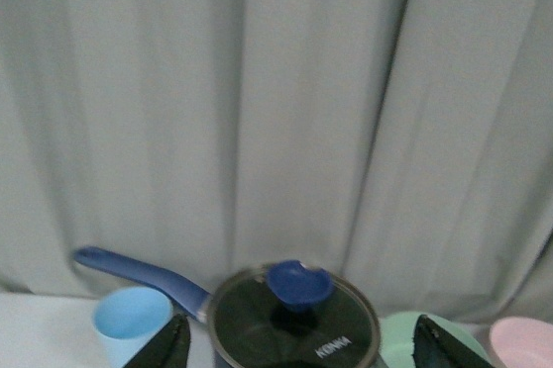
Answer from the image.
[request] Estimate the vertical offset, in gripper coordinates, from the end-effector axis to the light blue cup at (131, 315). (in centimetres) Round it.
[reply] Down by 22 cm
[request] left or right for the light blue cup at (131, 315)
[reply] Left
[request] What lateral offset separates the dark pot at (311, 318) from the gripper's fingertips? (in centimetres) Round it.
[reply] Right by 4 cm
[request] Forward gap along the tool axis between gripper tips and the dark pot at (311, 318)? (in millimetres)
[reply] 214 mm
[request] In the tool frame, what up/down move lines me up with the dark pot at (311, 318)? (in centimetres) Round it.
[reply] Down by 19 cm
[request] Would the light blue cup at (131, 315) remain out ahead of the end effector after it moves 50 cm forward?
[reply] No
